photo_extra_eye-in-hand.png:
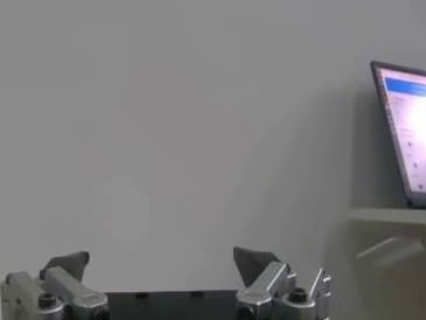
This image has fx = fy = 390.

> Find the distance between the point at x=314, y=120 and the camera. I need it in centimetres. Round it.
That's 67 cm.
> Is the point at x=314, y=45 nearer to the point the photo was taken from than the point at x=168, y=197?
no
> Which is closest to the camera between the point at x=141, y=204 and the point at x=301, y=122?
Looks like the point at x=141, y=204.
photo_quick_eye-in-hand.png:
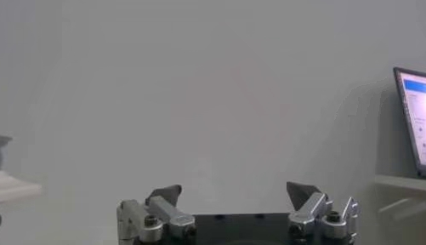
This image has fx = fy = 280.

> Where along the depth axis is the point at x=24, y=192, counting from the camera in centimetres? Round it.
19 cm, roughly.
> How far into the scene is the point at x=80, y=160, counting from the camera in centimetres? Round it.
It's 55 cm away.
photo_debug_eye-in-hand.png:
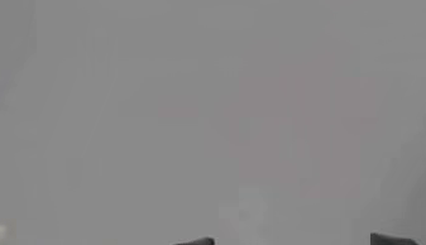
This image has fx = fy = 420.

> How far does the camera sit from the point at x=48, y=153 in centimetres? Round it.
About 57 cm.
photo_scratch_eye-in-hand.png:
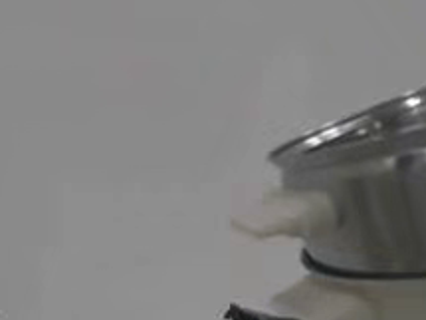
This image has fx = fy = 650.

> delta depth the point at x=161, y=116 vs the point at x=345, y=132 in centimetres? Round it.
The gap is 21 cm.
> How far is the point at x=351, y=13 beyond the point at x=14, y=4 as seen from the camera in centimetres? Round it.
Roughly 14 cm.
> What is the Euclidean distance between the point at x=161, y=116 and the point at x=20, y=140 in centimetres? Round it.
About 16 cm, straight-line.
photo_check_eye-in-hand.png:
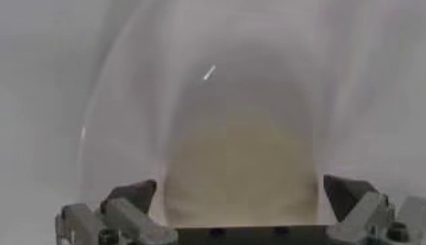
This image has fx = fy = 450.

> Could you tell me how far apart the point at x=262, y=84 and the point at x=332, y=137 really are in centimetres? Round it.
I'd say 5 cm.
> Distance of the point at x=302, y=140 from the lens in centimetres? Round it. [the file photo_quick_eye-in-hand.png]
60 cm from the camera.
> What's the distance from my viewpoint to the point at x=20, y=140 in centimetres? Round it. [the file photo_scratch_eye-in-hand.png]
About 67 cm.
